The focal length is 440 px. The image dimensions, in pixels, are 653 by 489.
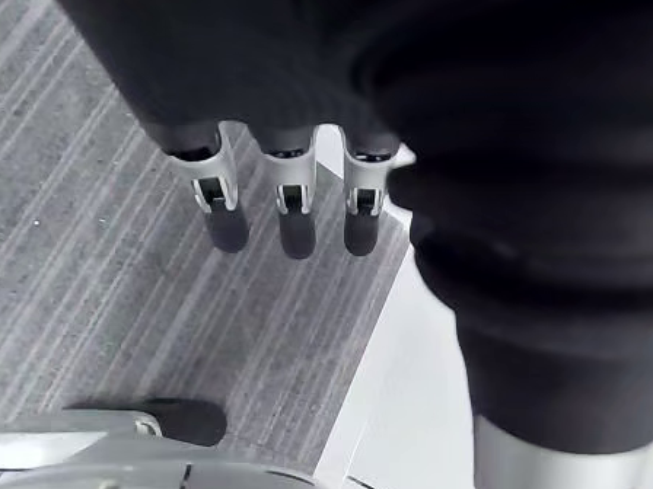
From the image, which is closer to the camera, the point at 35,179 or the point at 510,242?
the point at 510,242

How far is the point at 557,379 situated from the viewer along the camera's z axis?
5.5cm

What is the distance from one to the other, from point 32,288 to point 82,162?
0.498 ft

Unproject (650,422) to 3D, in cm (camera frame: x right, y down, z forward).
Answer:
(4.8, 2.6, 5.9)

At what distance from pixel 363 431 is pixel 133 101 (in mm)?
543

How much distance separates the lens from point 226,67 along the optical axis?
77mm

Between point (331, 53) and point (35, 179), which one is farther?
point (35, 179)

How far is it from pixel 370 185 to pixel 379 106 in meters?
0.090

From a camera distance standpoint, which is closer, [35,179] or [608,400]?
[608,400]

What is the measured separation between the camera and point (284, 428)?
22.82 inches

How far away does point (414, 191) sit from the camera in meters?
0.066

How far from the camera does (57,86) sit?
1.836 feet

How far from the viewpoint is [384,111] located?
68 mm

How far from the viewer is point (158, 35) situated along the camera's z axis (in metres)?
0.074

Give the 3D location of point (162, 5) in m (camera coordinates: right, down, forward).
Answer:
(-0.022, -0.033, 0.068)

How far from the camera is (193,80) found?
0.271ft

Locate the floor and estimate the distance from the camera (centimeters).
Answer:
(45,219), 53.6 centimeters

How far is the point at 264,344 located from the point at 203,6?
0.547 metres
